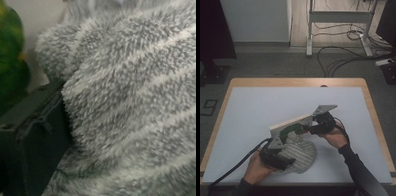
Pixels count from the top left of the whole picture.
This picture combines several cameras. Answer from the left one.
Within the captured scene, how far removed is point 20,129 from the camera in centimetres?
7.5

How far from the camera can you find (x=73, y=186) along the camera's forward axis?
0.301 ft

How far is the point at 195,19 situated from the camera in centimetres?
8.4

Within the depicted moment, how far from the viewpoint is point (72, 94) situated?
0.091 metres

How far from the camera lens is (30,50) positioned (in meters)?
0.108

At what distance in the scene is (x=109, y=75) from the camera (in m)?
0.087

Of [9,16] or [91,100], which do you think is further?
[9,16]

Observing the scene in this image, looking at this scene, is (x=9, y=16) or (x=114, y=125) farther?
(x=9, y=16)

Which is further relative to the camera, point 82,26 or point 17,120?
point 82,26

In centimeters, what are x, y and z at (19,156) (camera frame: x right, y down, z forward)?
(-2.1, 1.6, 7.2)

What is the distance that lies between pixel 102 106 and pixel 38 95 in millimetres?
23

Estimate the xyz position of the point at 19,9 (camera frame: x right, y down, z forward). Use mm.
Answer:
(-34, -40, 117)

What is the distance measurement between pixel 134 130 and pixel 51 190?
0.039m

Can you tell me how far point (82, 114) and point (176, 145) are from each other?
3.6cm

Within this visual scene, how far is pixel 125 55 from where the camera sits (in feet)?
0.282

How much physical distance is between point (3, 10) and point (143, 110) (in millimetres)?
72

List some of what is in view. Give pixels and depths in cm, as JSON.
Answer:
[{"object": "bunched cloth", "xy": [175, 115], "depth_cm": 8.2}]

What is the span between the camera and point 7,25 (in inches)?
4.42
